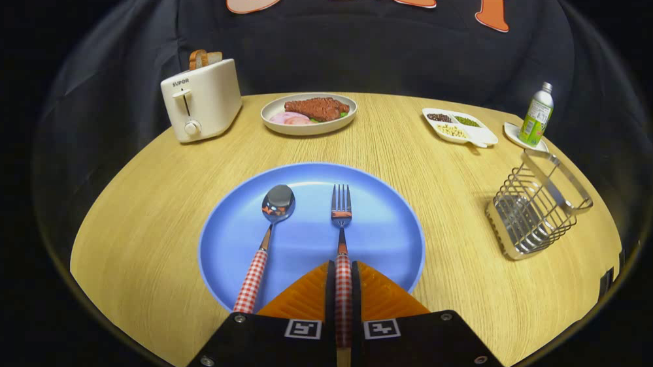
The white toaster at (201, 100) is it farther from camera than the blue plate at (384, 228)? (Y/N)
Y.
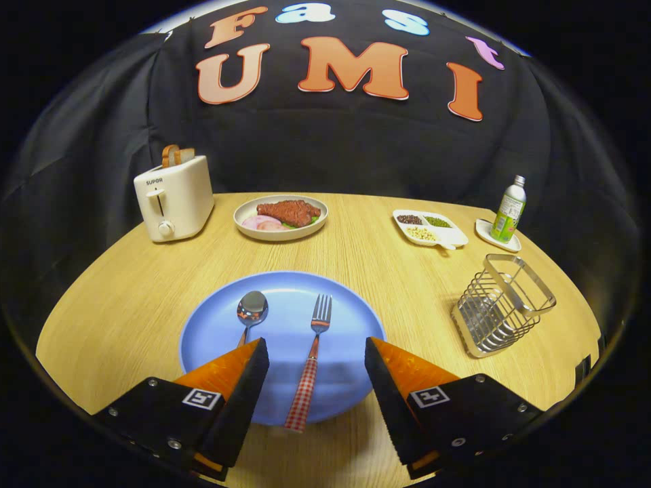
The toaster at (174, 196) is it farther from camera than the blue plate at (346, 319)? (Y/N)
Y.
